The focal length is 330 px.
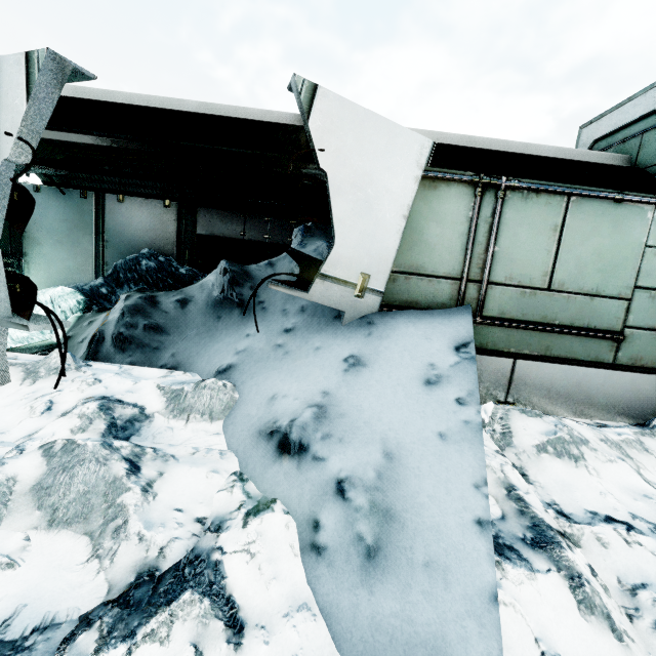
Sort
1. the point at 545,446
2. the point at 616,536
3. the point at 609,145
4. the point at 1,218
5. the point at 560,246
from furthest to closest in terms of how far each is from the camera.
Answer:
the point at 609,145, the point at 560,246, the point at 545,446, the point at 1,218, the point at 616,536

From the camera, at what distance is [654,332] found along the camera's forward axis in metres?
3.61

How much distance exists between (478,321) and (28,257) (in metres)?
9.24

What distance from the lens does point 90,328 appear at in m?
4.93

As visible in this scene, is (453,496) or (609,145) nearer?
(453,496)

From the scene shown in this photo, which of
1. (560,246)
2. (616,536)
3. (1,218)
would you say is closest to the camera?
(616,536)

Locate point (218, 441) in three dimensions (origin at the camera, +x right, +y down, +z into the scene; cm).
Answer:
(-91, 94, 272)

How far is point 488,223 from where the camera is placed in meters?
3.42

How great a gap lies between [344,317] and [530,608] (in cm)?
253

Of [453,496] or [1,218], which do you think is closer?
[453,496]

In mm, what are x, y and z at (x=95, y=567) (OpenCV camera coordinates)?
(-1195, 1232, 1688)

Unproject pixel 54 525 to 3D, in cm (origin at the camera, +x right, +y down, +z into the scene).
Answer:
(-154, 112, 185)

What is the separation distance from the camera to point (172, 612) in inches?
53.9

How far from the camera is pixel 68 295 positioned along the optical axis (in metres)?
5.80

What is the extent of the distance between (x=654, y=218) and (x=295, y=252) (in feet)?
12.3

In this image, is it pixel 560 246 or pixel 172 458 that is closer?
pixel 172 458

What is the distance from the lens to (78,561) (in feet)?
5.64

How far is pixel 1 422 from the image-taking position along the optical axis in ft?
8.34

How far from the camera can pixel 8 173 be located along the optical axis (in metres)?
2.40

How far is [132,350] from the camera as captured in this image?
4.14 metres

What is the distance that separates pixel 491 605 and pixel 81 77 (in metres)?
3.98

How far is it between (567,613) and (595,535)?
754mm

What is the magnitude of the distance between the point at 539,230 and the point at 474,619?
344cm
